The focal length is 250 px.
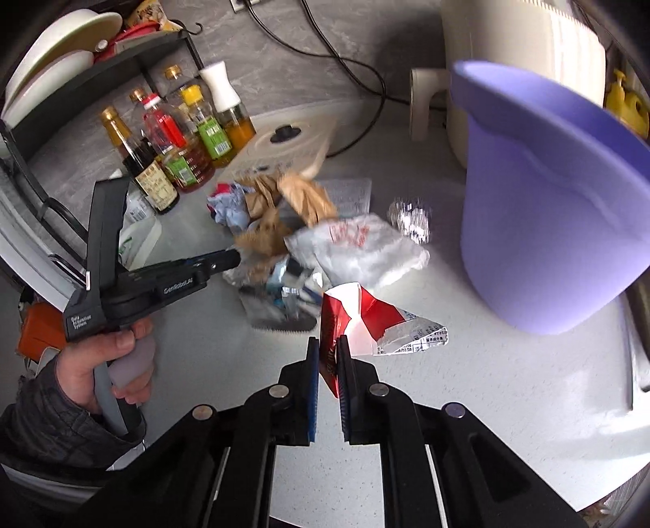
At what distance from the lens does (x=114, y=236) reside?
0.120 meters

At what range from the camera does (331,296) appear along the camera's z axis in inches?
5.38

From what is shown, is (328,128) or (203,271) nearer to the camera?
(203,271)

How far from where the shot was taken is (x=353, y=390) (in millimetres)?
75

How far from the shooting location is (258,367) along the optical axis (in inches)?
7.81

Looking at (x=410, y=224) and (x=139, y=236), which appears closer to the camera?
(x=410, y=224)

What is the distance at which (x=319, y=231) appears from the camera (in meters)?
0.194

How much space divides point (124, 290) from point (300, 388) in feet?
0.424

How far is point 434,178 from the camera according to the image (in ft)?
0.901

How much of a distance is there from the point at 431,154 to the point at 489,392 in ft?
1.017

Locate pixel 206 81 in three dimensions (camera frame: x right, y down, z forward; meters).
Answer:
(-0.214, -0.356, 0.307)

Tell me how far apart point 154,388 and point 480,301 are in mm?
332

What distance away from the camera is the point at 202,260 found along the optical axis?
7.68 inches

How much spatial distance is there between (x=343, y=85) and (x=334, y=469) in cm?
53.9

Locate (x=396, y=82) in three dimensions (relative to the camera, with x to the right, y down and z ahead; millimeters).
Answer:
(127, -348, 329)

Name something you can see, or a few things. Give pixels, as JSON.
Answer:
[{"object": "purple bin", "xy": [549, 203]}]

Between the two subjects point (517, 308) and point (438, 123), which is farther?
point (438, 123)

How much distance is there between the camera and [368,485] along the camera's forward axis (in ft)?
0.419
